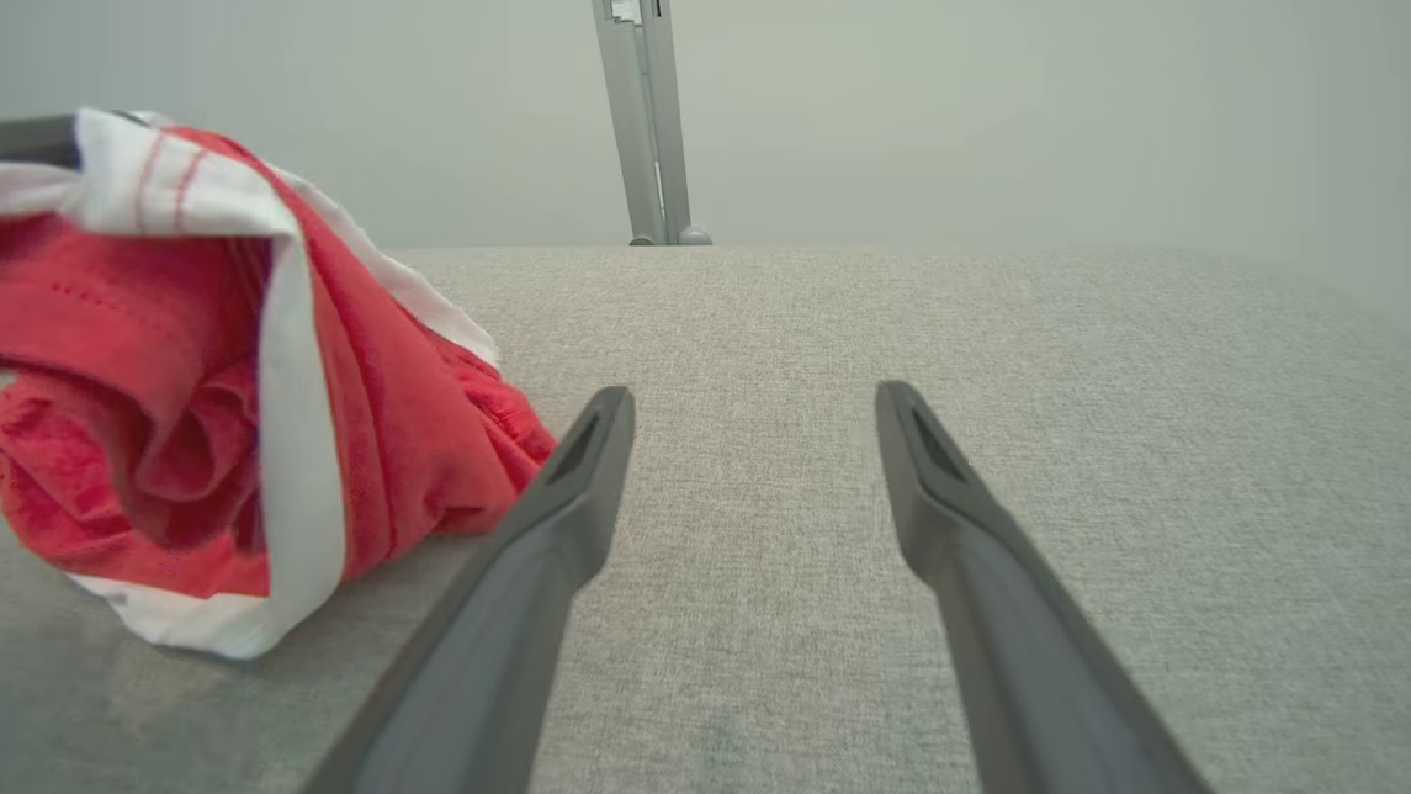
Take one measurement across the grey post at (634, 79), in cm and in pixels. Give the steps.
True size ~ 7.5 cm
Edges: (605, 84), (676, 73)
Apparent size = sqrt((676 - 605)**2 + (84 - 73)**2) = 72 px
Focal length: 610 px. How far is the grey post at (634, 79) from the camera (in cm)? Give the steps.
Depth = focal length * true size / apparent size = 610 * 7.5 / 72 = 63.5 cm
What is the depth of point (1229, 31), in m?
0.546
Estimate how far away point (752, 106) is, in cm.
64.3
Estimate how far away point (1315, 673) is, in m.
0.163
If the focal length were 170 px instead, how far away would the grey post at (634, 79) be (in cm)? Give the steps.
Depth = focal length * true size / apparent size = 170 * 7.5 / 72 = 17.7 cm
